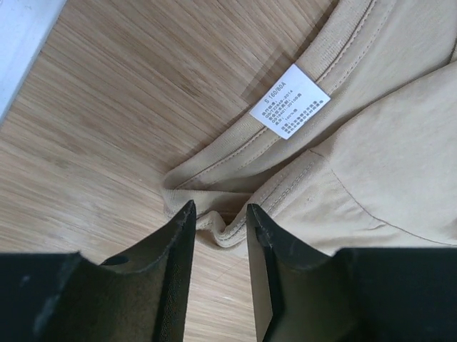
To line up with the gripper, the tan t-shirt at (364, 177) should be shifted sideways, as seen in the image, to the left.
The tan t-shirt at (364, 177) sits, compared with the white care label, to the right in the photo.
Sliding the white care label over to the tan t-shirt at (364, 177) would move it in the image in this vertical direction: down.
